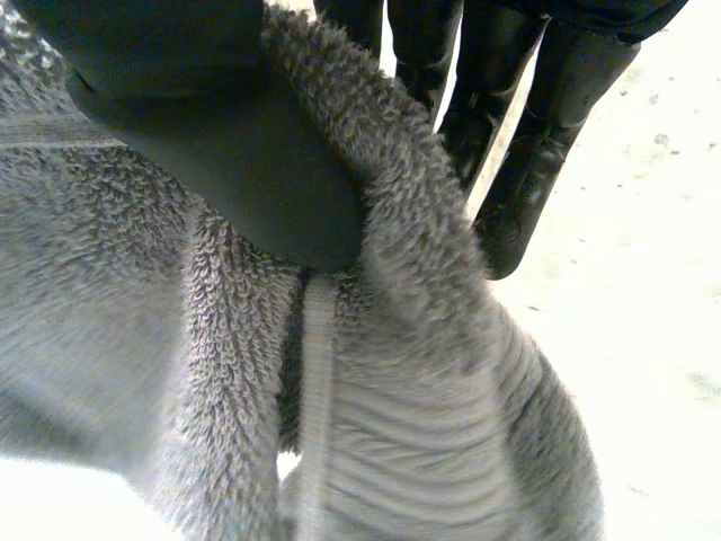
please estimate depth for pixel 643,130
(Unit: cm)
50.1 cm
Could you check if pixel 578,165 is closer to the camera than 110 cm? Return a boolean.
True
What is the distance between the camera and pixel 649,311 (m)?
0.507 m
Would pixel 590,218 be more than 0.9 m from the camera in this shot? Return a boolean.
False
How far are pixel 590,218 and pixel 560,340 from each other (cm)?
15.8 cm
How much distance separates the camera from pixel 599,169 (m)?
0.527 m
